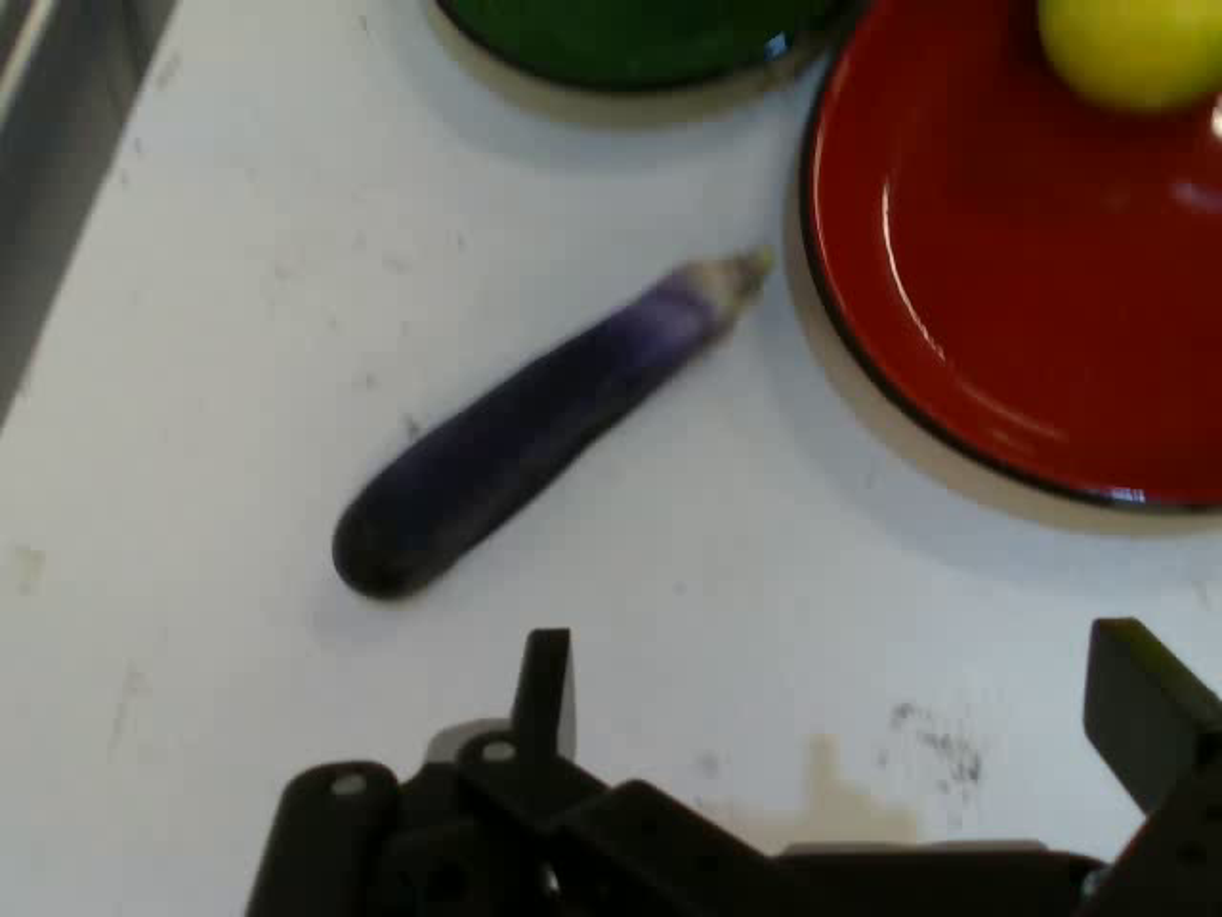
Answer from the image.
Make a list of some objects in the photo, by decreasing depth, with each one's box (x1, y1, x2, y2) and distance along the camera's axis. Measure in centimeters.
red plate: [804, 0, 1222, 506]; 43.7 cm
purple eggplant: [332, 248, 771, 598]; 42.9 cm
yellow fruit: [1039, 0, 1222, 113]; 39.7 cm

